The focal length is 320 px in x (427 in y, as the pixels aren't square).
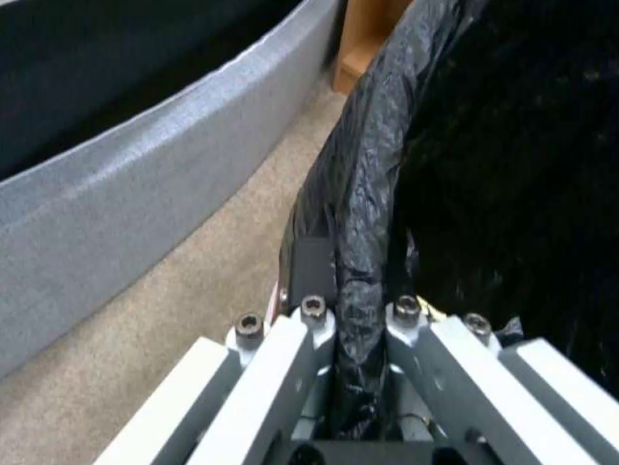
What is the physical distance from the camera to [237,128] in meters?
0.531

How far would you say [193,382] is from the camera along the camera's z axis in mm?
73

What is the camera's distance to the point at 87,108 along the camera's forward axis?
1.181 feet

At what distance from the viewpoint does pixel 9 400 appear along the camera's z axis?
0.395 metres

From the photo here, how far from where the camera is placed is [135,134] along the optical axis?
0.402 m

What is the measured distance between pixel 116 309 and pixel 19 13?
306mm

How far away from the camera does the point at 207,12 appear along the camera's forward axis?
0.440 m

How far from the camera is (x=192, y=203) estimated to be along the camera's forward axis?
1.704 feet

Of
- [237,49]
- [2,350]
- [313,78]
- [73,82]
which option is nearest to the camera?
[73,82]

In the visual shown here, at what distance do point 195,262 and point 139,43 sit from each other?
0.853 feet

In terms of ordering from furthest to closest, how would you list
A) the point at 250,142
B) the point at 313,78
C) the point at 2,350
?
the point at 313,78, the point at 250,142, the point at 2,350

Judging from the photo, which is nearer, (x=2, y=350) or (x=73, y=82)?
(x=73, y=82)

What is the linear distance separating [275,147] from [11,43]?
46.2 centimetres

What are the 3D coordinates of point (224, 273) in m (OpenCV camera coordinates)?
(-0.141, 0.050, 0.534)

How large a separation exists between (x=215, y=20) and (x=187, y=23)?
0.172 ft

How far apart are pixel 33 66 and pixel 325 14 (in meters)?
0.534

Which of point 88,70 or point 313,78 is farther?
point 313,78

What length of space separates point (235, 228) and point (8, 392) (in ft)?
1.127

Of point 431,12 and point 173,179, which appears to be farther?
point 173,179

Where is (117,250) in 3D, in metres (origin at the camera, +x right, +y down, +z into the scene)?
(-0.265, 0.019, 0.438)

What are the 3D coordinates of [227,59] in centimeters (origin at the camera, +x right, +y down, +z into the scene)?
(-12.9, -20.4, 50.1)

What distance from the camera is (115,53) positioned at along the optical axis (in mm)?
359

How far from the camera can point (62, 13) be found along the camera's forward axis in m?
0.297
